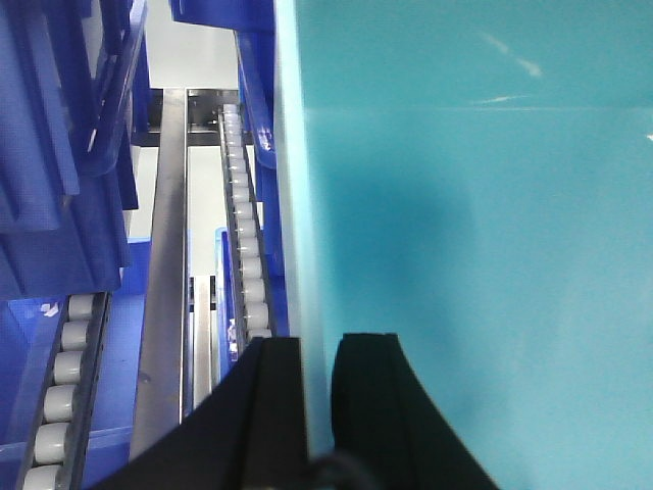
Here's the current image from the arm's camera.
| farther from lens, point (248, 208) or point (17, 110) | Point (248, 208). |
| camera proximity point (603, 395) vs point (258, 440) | Point (258, 440). |
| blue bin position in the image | (480, 204) |
